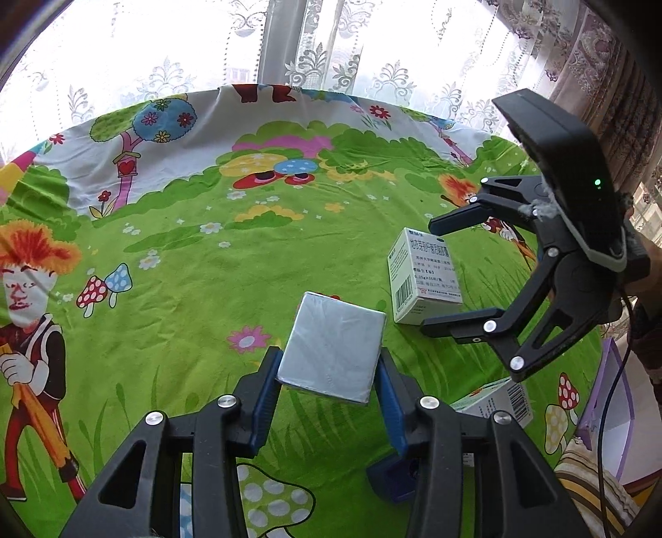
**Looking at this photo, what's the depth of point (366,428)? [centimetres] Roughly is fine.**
14 centimetres.

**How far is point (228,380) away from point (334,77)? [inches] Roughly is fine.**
20 inches.

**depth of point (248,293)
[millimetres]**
180 millimetres.

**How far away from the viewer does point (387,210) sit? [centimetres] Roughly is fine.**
27 centimetres.

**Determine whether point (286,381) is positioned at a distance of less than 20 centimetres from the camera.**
Yep.

